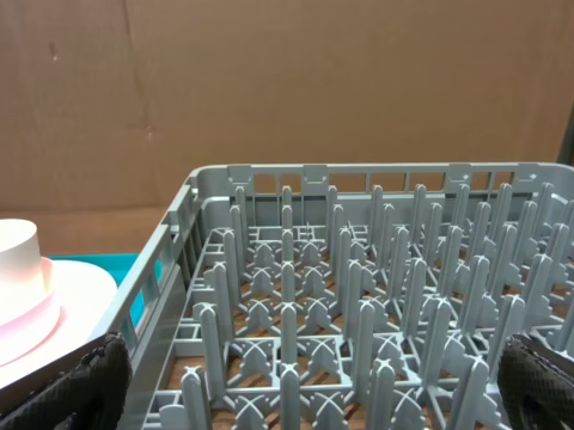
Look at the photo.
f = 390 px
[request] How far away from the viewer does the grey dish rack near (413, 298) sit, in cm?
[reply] 30.9 centimeters
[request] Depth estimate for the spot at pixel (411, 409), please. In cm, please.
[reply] 24.1 centimeters
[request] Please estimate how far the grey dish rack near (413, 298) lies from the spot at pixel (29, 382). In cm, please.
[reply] 28.3 centimeters
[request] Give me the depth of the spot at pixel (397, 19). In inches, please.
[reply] 20.0 inches
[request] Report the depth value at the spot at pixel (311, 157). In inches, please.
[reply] 23.1 inches
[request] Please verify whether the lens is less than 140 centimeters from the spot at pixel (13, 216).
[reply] yes
